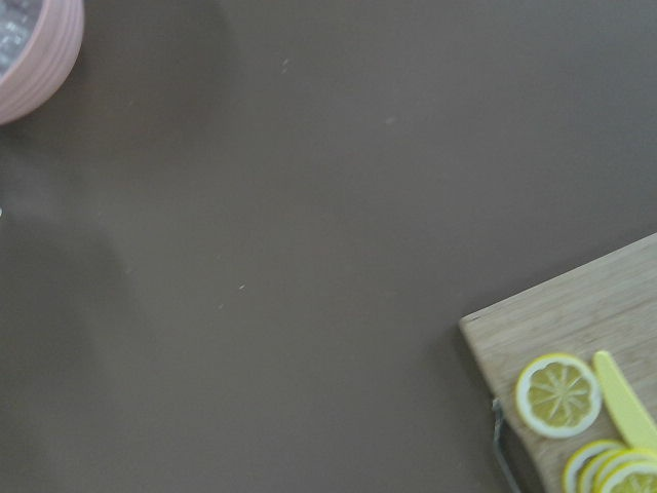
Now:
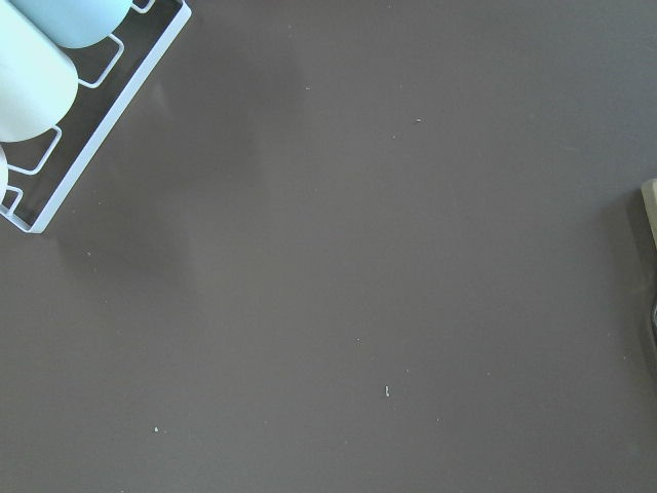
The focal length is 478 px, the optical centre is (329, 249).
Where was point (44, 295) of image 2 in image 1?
out of view
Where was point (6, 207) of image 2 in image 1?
out of view
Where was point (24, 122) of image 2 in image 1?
out of view
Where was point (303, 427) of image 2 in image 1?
out of view
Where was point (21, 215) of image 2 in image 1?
out of view
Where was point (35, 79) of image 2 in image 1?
out of view
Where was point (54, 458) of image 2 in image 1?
out of view
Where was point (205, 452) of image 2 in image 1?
out of view
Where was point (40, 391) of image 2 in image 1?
out of view
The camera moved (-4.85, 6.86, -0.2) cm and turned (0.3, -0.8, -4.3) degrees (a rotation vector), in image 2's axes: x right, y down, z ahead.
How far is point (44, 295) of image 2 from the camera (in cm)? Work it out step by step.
Same point in image 1: out of view, so can't triangulate
Estimated depth ≈ 39.5 cm
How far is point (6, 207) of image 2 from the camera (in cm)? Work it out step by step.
Same point in image 1: out of view, so can't triangulate
Estimated depth ≈ 40.0 cm
